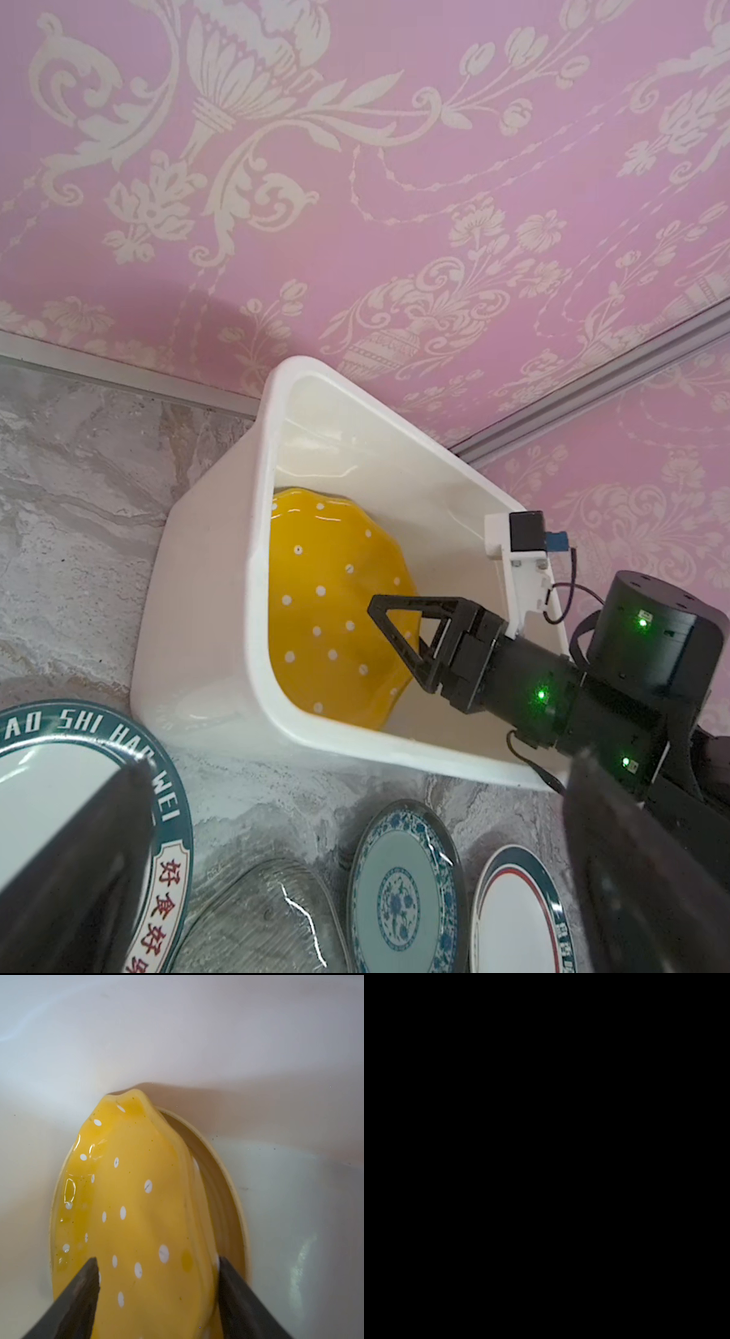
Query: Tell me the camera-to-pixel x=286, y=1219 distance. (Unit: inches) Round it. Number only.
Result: 7
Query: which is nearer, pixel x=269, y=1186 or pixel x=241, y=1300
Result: pixel x=241, y=1300
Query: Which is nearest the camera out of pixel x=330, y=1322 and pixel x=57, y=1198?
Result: pixel x=330, y=1322
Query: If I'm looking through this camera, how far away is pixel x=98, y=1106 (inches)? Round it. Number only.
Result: 7
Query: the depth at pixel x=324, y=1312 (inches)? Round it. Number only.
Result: 6
